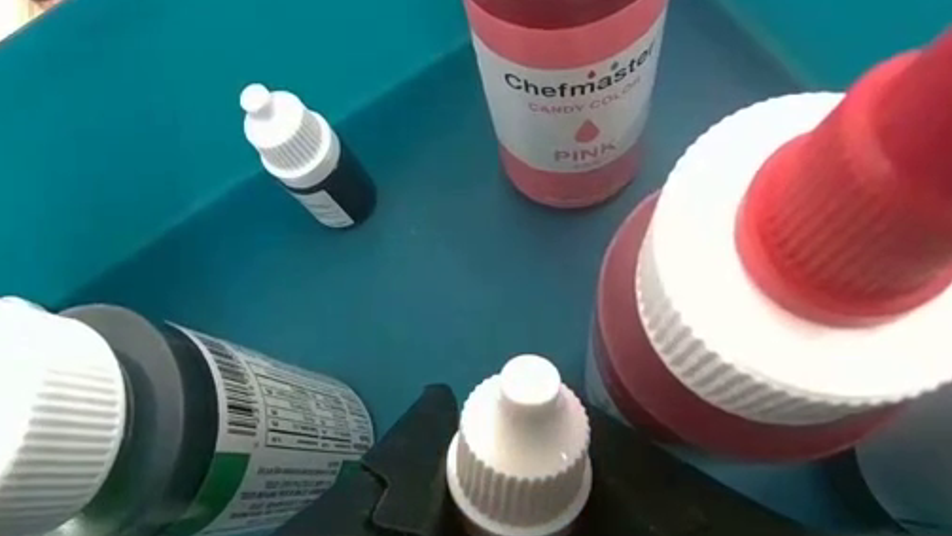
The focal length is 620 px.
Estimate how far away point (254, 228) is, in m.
0.176
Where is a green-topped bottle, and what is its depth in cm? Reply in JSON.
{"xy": [61, 430], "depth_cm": 6.4}
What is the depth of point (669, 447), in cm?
8.0
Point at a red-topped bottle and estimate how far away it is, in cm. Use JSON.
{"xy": [816, 283], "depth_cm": 4.4}
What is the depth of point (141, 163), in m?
0.157
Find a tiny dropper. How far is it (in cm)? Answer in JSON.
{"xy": [305, 158], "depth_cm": 13.7}
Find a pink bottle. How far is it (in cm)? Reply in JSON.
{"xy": [566, 72], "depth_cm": 10.1}
